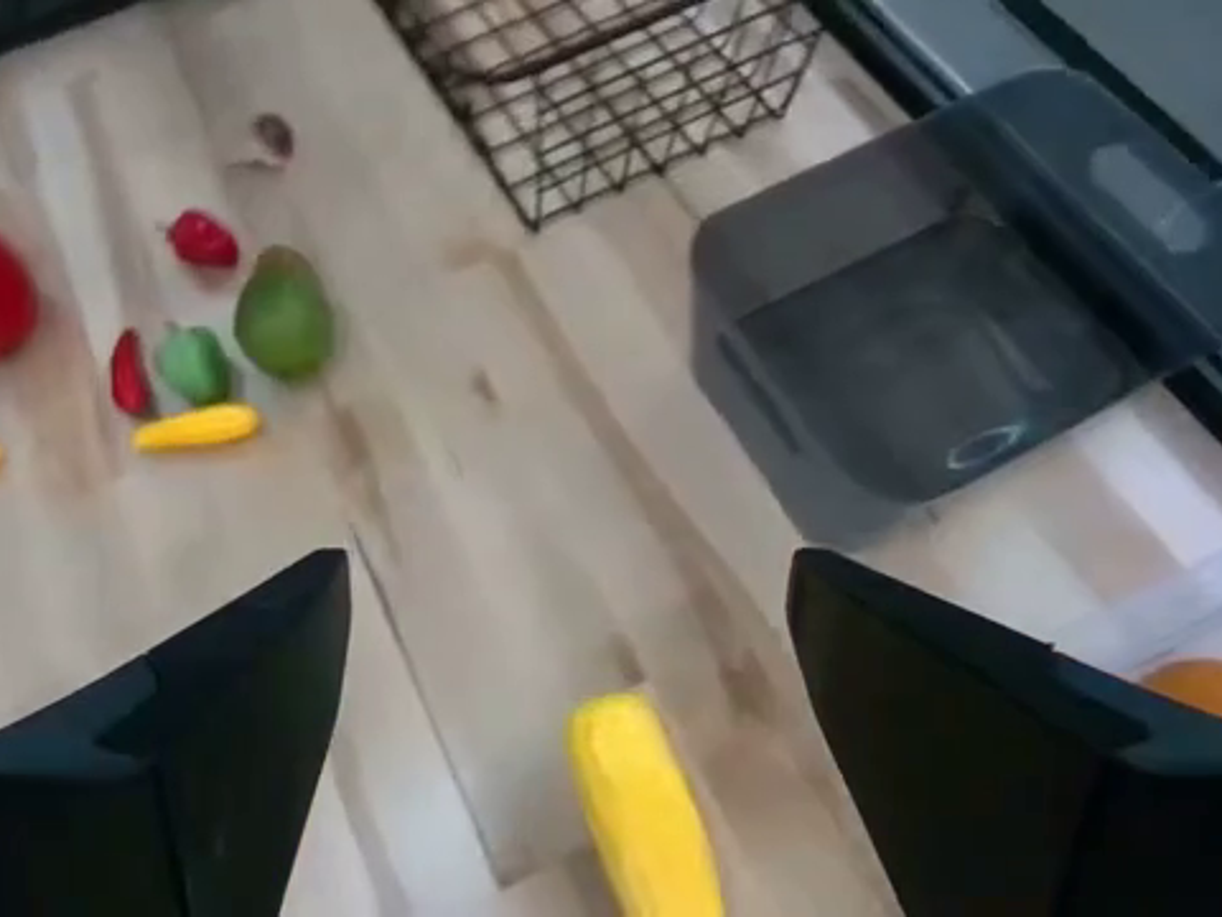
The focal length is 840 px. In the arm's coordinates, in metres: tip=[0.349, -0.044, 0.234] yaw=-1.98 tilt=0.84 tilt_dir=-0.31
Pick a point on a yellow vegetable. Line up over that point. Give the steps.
Yellow vegetable: pixel (645, 818)
Spot straight below the gripper: (610, 771)
Gap right in the picture ≈ 0.011 m
Gap up in the picture ≈ -0.016 m
Picture right, in the arm's axes = (cos(yaw), sin(yaw)) = (cos(-1.98), sin(-1.98)) = (-0.398, -0.917)
Picture up, in the arm's axes = (-sin(yaw), cos(yaw)) = (0.917, -0.398)
Move = gap right * picture right + gap up * picture up = 0.011 * (-0.398, -0.917) + (-0.016) * (0.917, -0.398) = (-0.019, -0.004) m
Goal = tip + move = (0.349, -0.044) + (-0.019, -0.004) = (0.330, -0.048) m
Length of the move = sqrt((-0.019)^2 + (-0.004)^2) = 0.019 m
Lined up to begin with (within 0.02 m)? 0.019 < 0.02, so yes
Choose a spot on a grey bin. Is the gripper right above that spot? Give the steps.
Grey bin: pixel (1006, 263)
Spot straight below the gripper: (610, 771)
Gap right in the picture ≈ 0.205 m
Gap up in the picture ≈ 0.233 m
Picture right, in the arm's axes = (cos(yaw), sin(yaw)) = (cos(-1.98), sin(-1.98)) = (-0.398, -0.917)
Picture up, in the arm's axes = (-sin(yaw), cos(yaw)) = (0.917, -0.398)
Move = gap right * picture right + gap up * picture up = 0.205 * (-0.398, -0.917) + 0.233 * (0.917, -0.398) = (0.132, -0.281) m
Goal = tip + move = (0.349, -0.044) + (0.132, -0.281) = (0.481, -0.325) m
Length of the move = sqrt(0.132^2 + (-0.281)^2) = 0.310 m
Lined up (within 0.02 m)? 0.310 >= 0.02, so no
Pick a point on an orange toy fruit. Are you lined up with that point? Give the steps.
Orange toy fruit: pixel (1210, 686)
Spot straight below the gripper: (610, 771)
Gap right in the picture ≈ 0.206 m
Gap up in the picture ≈ 0.024 m
Picture right, in the arm's axes = (cos(yaw), sin(yaw)) = (cos(-1.98), sin(-1.98)) = (-0.398, -0.917)
Picture up, in the arm's axes = (-sin(yaw), cos(yaw)) = (0.917, -0.398)
Move = gap right * picture right + gap up * picture up = 0.206 * (-0.398, -0.917) + 0.024 * (0.917, -0.398) = (-0.060, -0.198) m
Goal = tip + move = (0.349, -0.044) + (-0.060, -0.198) = (0.289, -0.242) m
Length of the move = sqrt((-0.060)^2 + (-0.198)^2) = 0.207 m
Lined up (within 0.02 m)? 0.207 >= 0.02, so no
